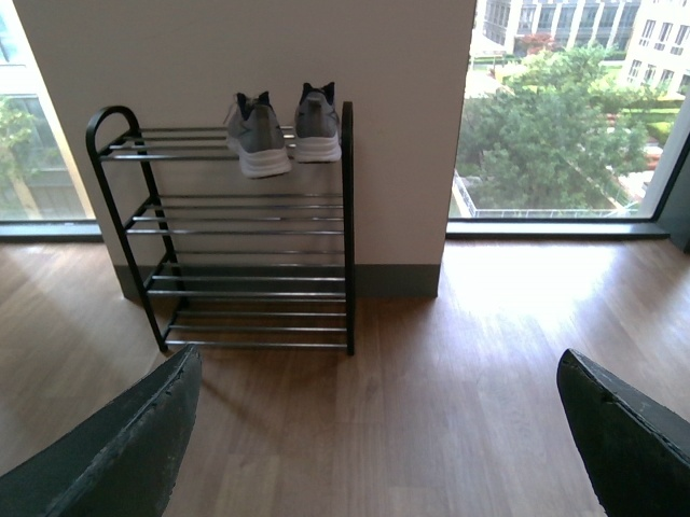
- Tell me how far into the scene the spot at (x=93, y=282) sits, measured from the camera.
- 49.9 in
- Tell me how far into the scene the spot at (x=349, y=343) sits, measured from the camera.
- 39.5 in
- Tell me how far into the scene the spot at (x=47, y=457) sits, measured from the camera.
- 2.5 in
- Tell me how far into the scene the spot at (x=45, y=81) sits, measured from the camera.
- 34.2 in
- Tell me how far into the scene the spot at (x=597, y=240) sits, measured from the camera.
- 58.4 in
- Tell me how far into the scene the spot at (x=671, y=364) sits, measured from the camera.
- 39.2 in
